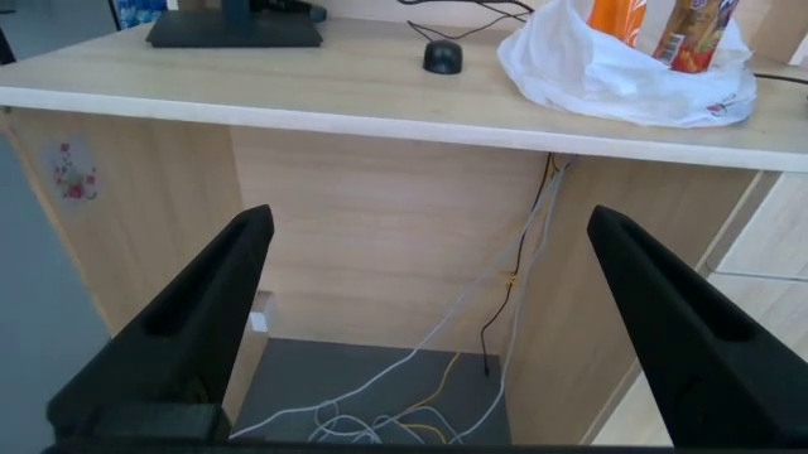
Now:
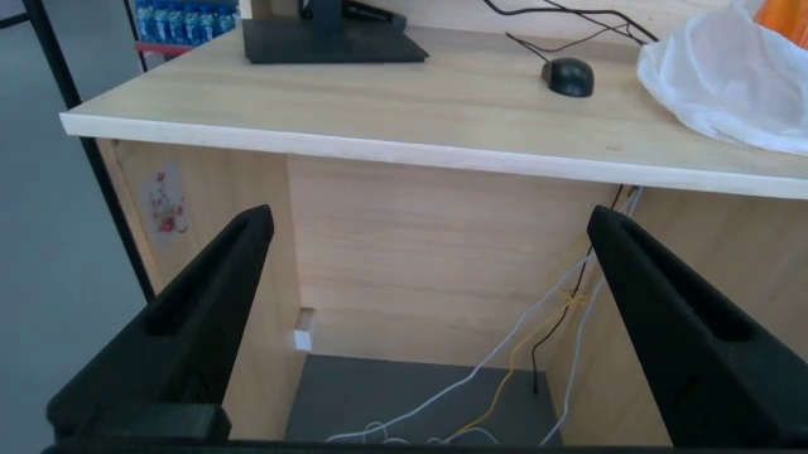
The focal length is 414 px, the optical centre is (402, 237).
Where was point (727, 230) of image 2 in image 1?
[617, 203]
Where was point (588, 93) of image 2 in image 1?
[457, 71]
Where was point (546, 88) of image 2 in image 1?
[420, 68]
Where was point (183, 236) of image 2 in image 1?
[93, 202]
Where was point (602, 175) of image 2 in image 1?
[426, 137]
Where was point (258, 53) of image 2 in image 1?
[160, 38]
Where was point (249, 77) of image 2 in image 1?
[143, 59]
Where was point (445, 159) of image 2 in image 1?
[285, 123]
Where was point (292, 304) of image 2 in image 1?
hidden
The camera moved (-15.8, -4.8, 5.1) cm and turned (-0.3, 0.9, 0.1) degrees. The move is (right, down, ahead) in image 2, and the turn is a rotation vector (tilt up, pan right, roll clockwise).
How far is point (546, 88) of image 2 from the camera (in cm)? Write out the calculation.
Same point in image 1: (420, 68)
Lens distortion: small
Corrected for the turn = (420, 68) rotated by (0.3, -0.9, -0.1) degrees = (413, 66)
Shift in x = 413 - 546 = -133 px
Pixels from centre = 413 - 402 = 11 px
Depth = (focal length · move right - pixels from centre · move ahead) / shift = (414 · (-15.8) - 11 · 5.1) / (-133) = (-6541.2 - 56.1) / (-133) = -6597.3 / (-133) = 49.6 cm
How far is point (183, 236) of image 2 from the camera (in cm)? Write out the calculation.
Same point in image 1: (93, 202)
Lens distortion: small
Corrected for the turn = (93, 202) rotated by (0.3, -0.9, -0.1) degrees = (83, 200)
Shift in x = 83 - 183 = -100 px
Pixels from centre = 83 - 402 = -319 px
Depth = (focal length · move right - pixels from centre · move ahead) / shift = (414 · (-15.8) - (-319) · 5.1) / (-100) = (-6541.2 - (-1626.9)) / (-100) = -4914.3 / (-100) = 49.1 cm
